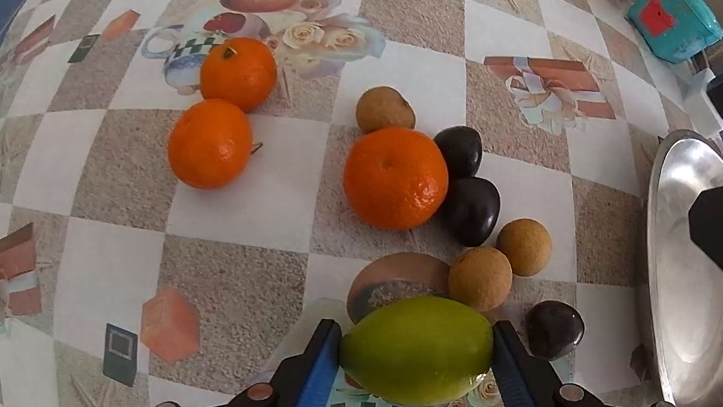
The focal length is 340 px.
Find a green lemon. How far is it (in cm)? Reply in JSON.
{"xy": [417, 348], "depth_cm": 10.3}
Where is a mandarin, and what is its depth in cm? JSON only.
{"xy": [396, 178], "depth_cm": 11.8}
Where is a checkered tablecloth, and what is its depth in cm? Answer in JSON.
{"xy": [428, 69], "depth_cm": 17.1}
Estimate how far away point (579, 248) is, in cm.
17.1
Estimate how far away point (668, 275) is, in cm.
18.9
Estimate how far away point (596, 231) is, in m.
0.177
